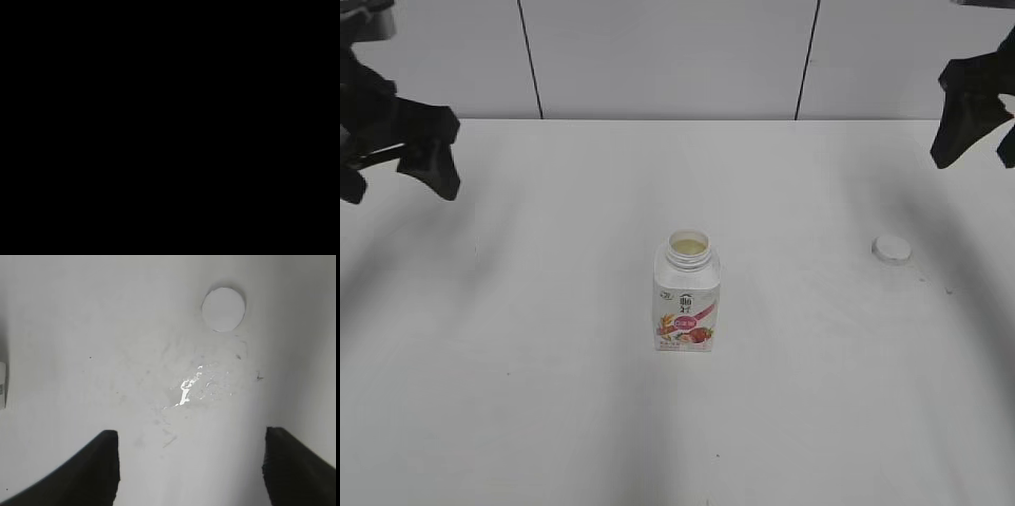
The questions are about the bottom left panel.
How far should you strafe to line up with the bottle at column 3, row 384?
Close to 20 centimeters left.
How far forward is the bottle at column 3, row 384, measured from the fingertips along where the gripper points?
Around 20 centimeters to go.
